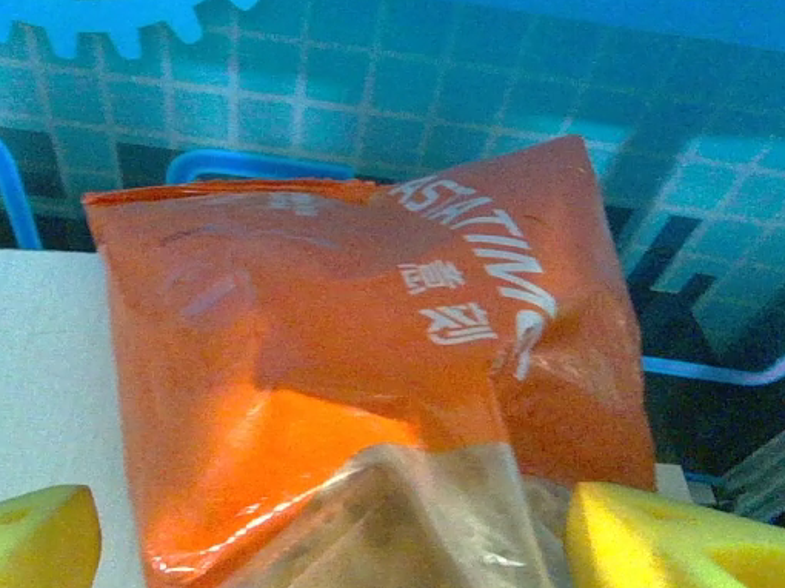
(1) How far ahead of the fingertips, along the approach axis, is the orange plastic pillow bag at pixel (351, 316)?
Solution: 2.0 inches
(2) What planar nudge makes the fingers point straight at the orange plastic pillow bag at pixel (351, 316)?
Solution: right: 0.2 inches / up: 0.3 inches
